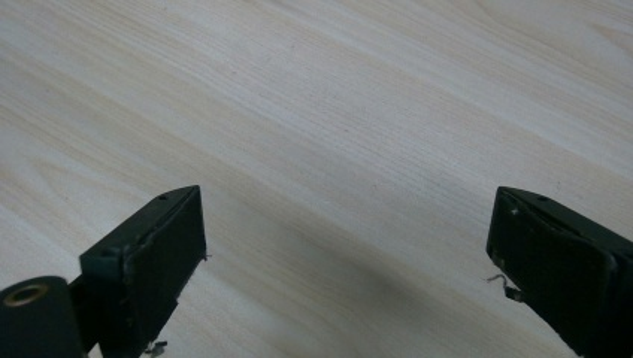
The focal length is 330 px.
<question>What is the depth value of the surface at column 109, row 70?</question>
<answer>16.2 cm</answer>
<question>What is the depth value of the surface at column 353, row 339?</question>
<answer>13.0 cm</answer>
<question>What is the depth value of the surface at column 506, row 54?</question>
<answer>16.0 cm</answer>
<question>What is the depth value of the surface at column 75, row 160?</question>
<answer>15.1 cm</answer>
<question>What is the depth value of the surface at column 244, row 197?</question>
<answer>14.5 cm</answer>
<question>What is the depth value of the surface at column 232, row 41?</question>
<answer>16.5 cm</answer>
